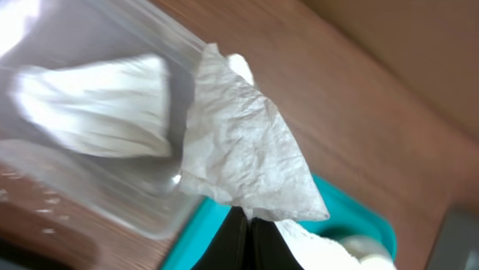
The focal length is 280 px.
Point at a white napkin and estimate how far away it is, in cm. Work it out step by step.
Position in the image: (96, 103)
Edge pixels: (88, 64), (91, 153)
Size in the image = sqrt((91 - 88)^2 + (153 - 64)^2) = 89 px
True size ≈ 10.2 cm
Depth = focal length * true size / size in the image = 280 * 10.2 / 89 = 32.1 cm
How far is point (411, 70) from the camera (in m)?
0.417
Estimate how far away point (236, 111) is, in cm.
11.1
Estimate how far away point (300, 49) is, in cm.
41.5
